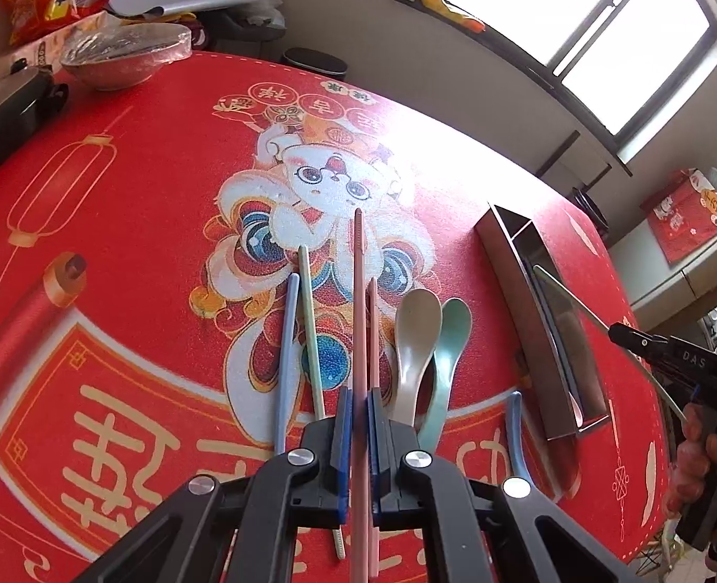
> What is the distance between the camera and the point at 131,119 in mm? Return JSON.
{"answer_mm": 262}
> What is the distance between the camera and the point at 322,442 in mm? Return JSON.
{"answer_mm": 85}
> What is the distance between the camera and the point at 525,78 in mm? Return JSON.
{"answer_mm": 990}
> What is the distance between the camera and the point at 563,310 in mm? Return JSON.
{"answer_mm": 336}
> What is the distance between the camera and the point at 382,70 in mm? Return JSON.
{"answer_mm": 1035}
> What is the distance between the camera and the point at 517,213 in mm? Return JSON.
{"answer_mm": 377}
